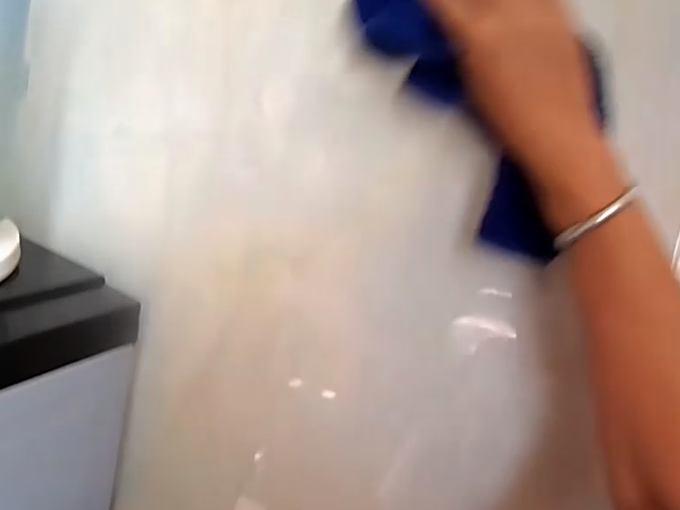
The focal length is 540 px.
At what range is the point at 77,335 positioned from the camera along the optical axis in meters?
0.332

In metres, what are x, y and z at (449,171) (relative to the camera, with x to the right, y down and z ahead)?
(0.076, -0.057, 0.360)

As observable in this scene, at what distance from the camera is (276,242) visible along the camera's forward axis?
41.4 centimetres

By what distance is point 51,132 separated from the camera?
0.489 meters

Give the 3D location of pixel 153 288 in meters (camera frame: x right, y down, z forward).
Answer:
(-0.166, 0.029, 0.462)

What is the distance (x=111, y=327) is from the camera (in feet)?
1.199

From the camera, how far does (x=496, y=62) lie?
10.81 inches

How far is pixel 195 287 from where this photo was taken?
44.5cm

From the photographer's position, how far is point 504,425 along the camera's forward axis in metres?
0.374

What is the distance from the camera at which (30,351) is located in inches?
11.75

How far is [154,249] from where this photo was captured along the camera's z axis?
456mm
